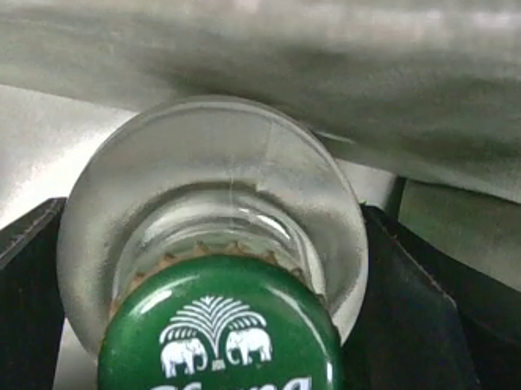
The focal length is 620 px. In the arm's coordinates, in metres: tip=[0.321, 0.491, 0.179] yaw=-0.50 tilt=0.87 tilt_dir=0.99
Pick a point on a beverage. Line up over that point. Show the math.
Beverage: pixel (243, 187)
Going straight down, the gripper lands at: (214, 213)
Offset right in the image ≈ 0.001 m
Offset up in the image ≈ 0.010 m
Image right, in the arm's axes = (cos(yaw), sin(yaw)) = (cos(-0.50), sin(-0.50)) = (0.878, -0.479)
Image up, in the arm's axes = (-sin(yaw), cos(yaw)) = (0.479, 0.878)
Move = offset right × image right + offset up × image up = 0.001 × (0.878, -0.479) + 0.010 × (0.479, 0.878) = (0.006, 0.008) m
Goal = tip + move = (0.321, 0.491) + (0.006, 0.008) = (0.327, 0.499) m
Length of the move = √(0.006² + 0.008²) = 0.010 m
Lined up to begin with (within 0.02 m)? 0.010 < 0.02, so yes
